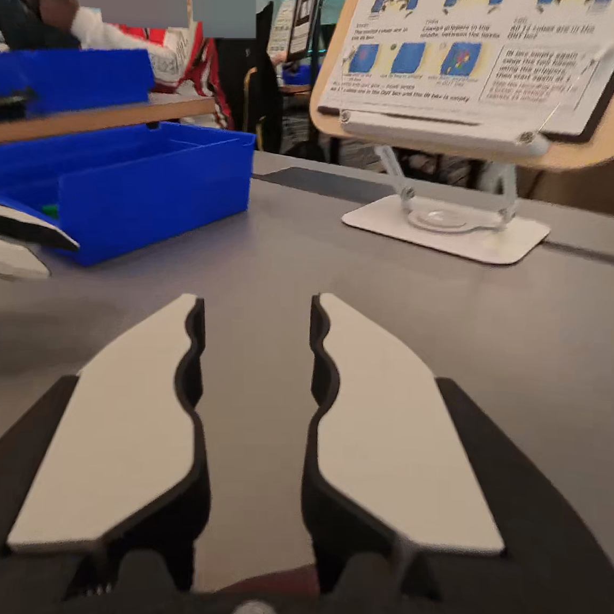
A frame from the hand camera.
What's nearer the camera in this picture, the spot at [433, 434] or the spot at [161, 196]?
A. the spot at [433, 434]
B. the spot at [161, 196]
A
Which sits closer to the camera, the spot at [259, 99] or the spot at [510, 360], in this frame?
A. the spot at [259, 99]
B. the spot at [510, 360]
B
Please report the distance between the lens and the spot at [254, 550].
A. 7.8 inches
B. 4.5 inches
A
